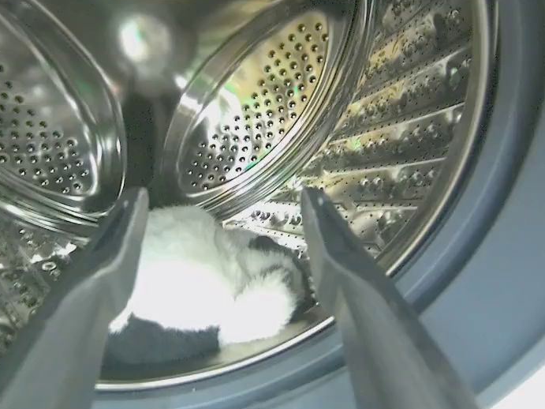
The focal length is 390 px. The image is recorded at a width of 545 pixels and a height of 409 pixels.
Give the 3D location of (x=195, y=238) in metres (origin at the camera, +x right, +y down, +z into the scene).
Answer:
(-0.062, 0.027, 0.304)

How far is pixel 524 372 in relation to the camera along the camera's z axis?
0.638 ft

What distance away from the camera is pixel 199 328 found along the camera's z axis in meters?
0.288

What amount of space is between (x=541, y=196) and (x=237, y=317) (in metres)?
0.209

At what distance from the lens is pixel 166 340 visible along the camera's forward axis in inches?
10.88

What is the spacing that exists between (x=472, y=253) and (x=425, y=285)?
1.40 inches

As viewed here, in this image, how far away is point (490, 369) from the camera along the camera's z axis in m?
0.204

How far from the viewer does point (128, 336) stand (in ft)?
0.872

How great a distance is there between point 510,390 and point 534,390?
1.4 centimetres

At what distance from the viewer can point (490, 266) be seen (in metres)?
0.212

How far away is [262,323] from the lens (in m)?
0.303

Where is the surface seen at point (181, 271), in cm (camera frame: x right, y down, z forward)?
(-6.7, 4.9, 28.3)

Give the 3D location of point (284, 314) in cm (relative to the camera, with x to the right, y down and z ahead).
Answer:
(0.8, 8.4, 30.6)

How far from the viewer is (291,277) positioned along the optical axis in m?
0.322

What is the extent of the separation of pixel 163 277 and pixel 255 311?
0.077 m

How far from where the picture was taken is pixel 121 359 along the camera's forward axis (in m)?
0.264
